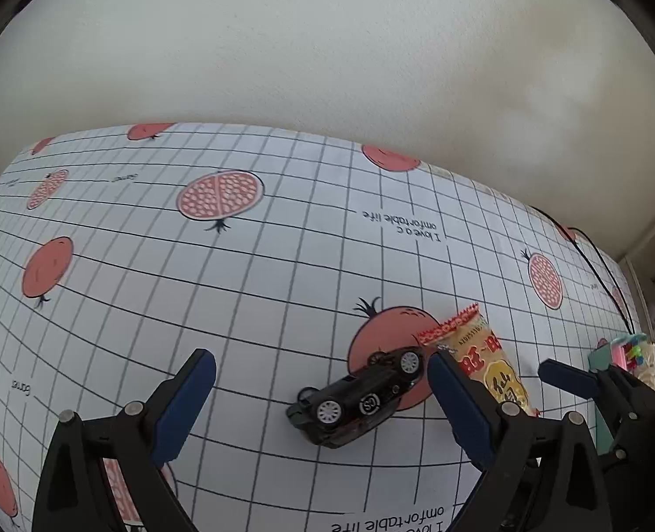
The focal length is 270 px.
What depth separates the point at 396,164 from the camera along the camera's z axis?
26.3 cm

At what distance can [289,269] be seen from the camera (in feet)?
0.569

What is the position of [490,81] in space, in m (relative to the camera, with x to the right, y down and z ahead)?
(0.204, -0.232, 0.232)

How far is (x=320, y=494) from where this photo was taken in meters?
0.101

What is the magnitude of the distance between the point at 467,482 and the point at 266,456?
12.4 cm

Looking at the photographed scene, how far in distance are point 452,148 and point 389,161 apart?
0.136m

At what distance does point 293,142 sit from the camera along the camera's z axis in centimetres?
25.7

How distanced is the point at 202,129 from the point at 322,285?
23.5cm

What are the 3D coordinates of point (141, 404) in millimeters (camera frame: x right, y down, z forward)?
(-59, 43, 62)

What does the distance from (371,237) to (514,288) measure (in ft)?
0.464

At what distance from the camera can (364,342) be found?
15.4 centimetres

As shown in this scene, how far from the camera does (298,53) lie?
0.814 ft

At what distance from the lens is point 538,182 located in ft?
1.057

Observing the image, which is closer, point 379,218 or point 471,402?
point 471,402

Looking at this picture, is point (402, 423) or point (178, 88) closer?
point (402, 423)

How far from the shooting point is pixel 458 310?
177 mm

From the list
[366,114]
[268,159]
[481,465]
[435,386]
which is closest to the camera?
[481,465]

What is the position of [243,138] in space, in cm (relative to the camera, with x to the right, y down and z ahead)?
(-8.7, -13.5, 25.2)

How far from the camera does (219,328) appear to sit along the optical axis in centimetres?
14.3

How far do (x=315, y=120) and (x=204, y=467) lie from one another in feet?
1.225

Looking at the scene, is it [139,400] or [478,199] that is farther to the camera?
[478,199]

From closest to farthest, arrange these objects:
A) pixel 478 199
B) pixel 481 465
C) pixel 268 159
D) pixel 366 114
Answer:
pixel 481 465
pixel 268 159
pixel 478 199
pixel 366 114

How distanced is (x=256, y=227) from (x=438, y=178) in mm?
199
